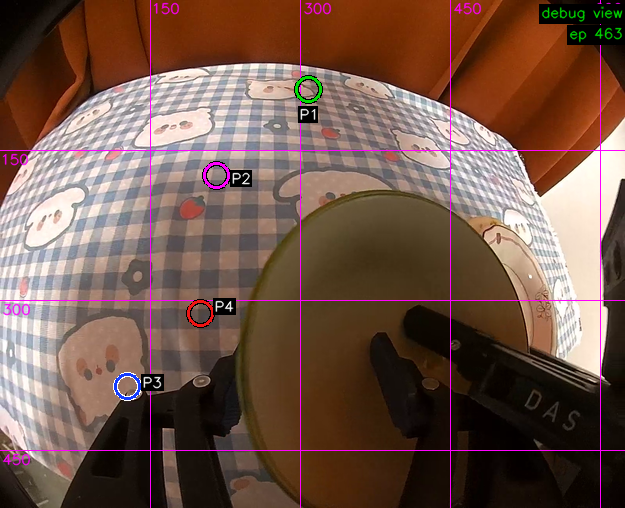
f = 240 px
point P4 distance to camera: 0.150 metres
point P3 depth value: 0.116 metres
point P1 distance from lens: 0.295 metres
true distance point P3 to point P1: 0.423 metres
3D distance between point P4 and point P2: 0.126 metres
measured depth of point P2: 0.195 metres
